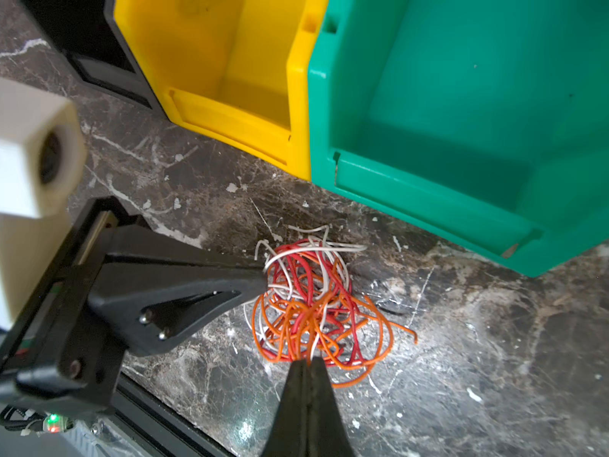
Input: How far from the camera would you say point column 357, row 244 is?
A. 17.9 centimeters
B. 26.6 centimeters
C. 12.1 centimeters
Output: A
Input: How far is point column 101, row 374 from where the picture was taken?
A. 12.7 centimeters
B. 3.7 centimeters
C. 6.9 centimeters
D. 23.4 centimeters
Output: A
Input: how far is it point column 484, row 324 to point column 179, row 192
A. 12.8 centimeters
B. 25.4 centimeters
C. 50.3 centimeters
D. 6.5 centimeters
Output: B
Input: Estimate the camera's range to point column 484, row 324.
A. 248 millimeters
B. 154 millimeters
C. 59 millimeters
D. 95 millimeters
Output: B
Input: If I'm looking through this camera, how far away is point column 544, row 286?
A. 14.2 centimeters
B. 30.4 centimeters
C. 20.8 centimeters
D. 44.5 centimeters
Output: A
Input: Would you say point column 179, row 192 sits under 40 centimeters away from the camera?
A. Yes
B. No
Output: A
